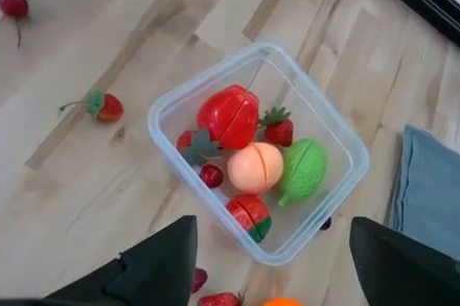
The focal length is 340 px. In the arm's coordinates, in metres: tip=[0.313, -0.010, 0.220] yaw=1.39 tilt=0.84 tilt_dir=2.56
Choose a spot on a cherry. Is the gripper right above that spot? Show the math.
Cherry: pixel (12, 4)
Where the gripper would land: (155, 284)
Offset right in the image ≈ -0.159 m
Offset up in the image ≈ 0.233 m
Image right, in the arm's axes = (cos(yaw), sin(yaw)) = (cos(1.39), sin(1.39)) = (0.180, 0.984)
Image up, in the arm's axes = (-sin(yaw), cos(yaw)) = (-0.984, 0.180)
Move = offset right × image right + offset up × image up = -0.159 × (0.180, 0.984) + 0.233 × (-0.984, 0.180) = (-0.258, -0.115) m
New position = tip + move = (0.313, -0.010) + (-0.258, -0.115) = (0.055, -0.125) m
Length of the move = √((-0.258)² + (-0.115)²) = 0.282 m
Lined up (within 0.02 m)? 0.282 ≥ 0.02, so no
